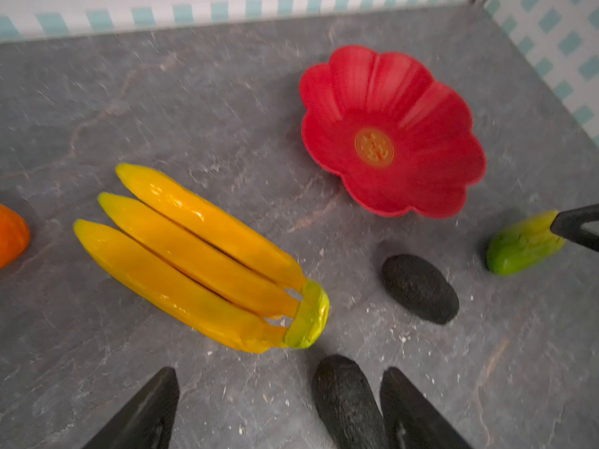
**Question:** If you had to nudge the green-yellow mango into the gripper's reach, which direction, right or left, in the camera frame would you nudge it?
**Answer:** left

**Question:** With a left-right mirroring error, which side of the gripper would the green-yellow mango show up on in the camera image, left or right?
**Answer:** left

